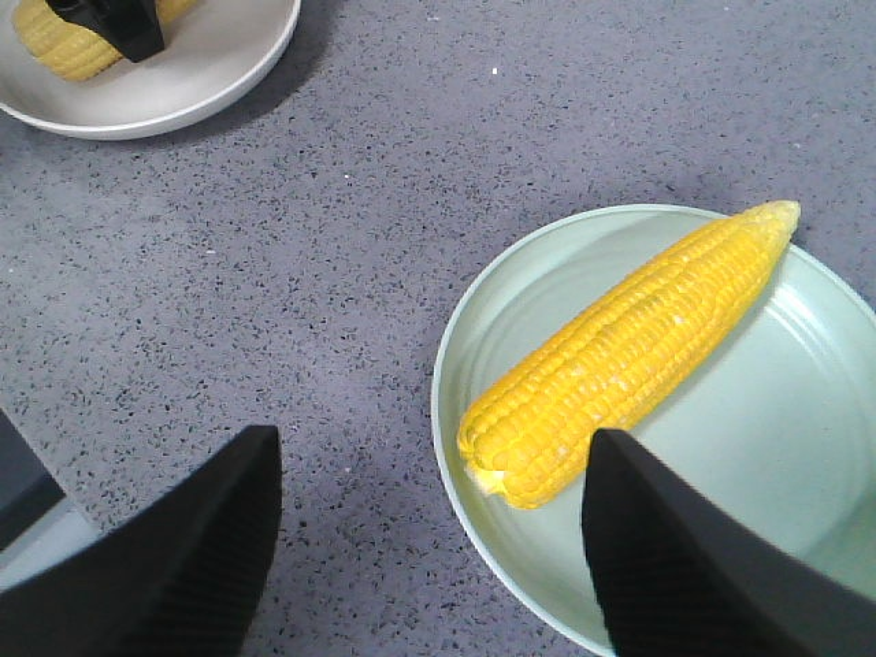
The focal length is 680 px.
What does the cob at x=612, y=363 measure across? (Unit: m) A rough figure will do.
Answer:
Roughly 0.04 m.
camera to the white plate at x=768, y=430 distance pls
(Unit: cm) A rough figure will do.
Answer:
Roughly 29 cm.
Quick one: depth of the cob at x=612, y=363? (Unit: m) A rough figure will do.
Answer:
Roughly 0.26 m.
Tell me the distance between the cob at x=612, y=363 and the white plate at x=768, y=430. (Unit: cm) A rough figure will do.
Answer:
Roughly 9 cm.
